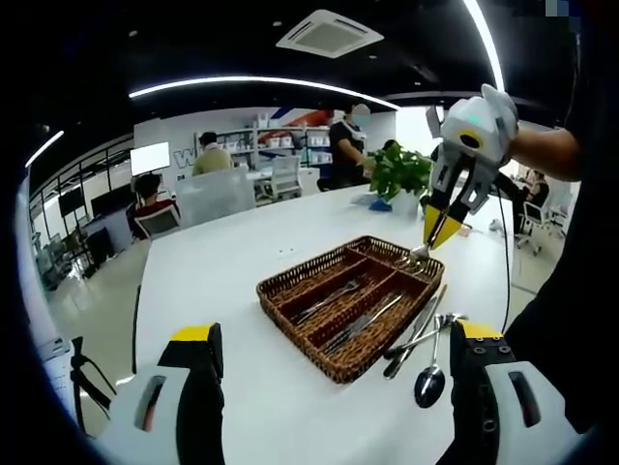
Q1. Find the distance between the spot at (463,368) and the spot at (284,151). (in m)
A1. Approximately 5.41 m.

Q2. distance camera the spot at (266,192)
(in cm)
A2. Approximately 292 cm.

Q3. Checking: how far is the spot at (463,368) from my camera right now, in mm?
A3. It's roughly 61 mm from the lens.

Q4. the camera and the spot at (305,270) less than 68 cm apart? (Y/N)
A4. Y

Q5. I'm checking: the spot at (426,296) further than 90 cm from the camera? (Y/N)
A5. N

